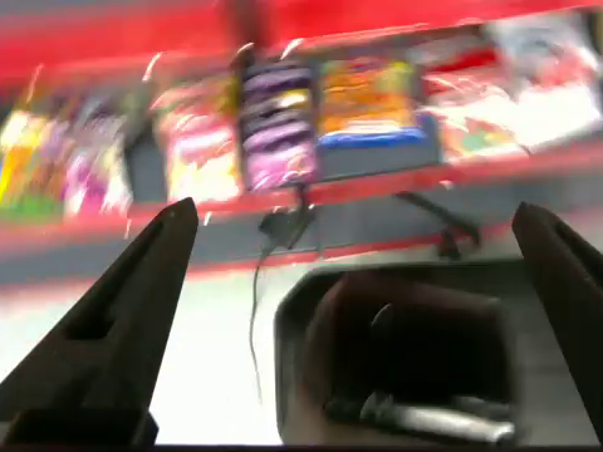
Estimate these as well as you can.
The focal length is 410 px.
> Which is closer to the camera if you compare pixel (588, 146) and pixel (206, 323)? Answer in JSON.
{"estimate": "pixel (588, 146)"}
> I'm wondering how far pixel (132, 88) is from pixel (88, 141). Report lengths in centimeters. Answer in JSON.
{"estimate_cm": 12.0}
> Depth reading at pixel (579, 129), in centimeters? Answer in JSON.
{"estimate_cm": 63.7}
